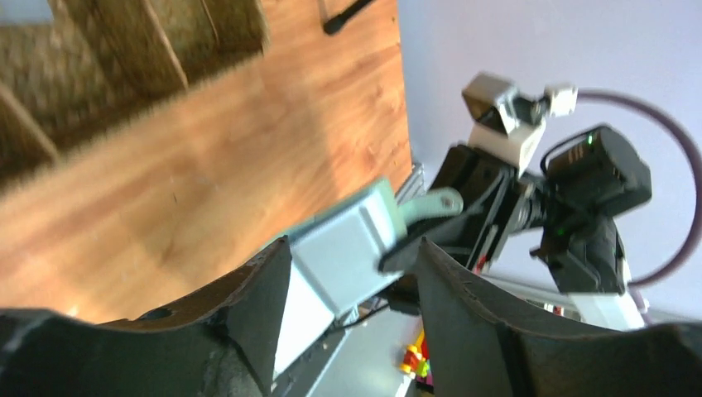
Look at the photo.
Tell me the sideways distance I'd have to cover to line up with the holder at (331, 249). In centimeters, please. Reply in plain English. Measured sideways from the fingers, the position of the holder at (331, 249) is 1.7 centimeters to the left.
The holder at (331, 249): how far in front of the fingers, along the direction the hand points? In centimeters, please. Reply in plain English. The forward offset of the holder at (331, 249) from the gripper's fingertips along the approach axis is 5.2 centimeters.
